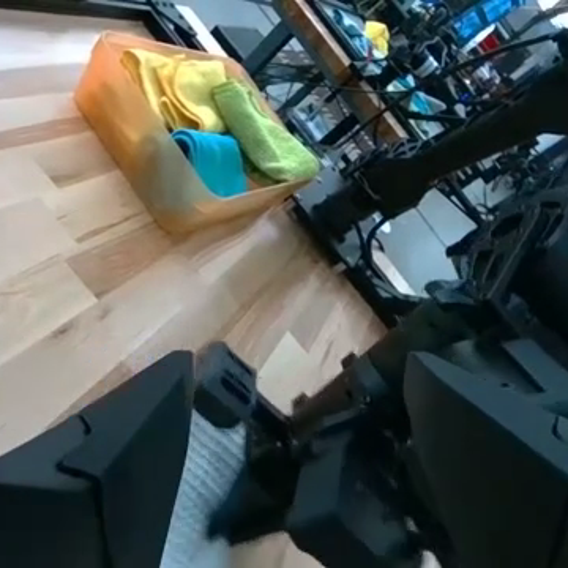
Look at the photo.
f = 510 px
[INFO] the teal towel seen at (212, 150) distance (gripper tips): 40.8cm
